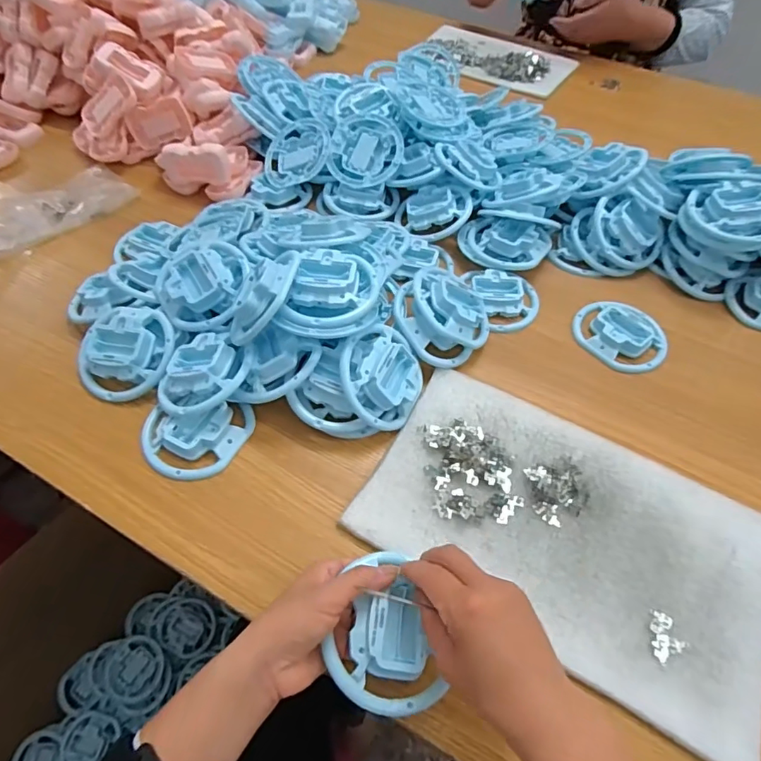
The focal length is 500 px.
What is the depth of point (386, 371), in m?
0.471
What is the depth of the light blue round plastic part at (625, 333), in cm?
57.4
